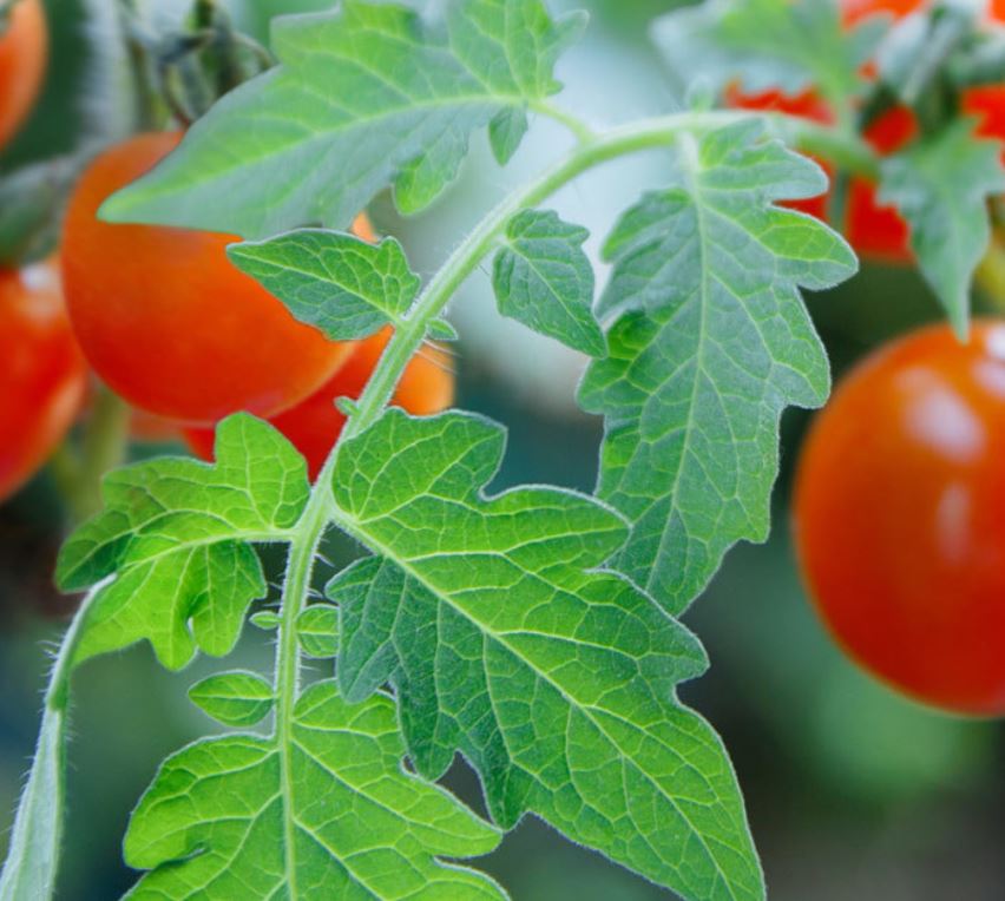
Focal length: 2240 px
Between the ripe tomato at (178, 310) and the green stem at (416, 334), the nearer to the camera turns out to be the green stem.
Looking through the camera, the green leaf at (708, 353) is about 27.5 cm away.
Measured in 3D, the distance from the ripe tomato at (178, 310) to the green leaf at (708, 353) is 7.9 cm.
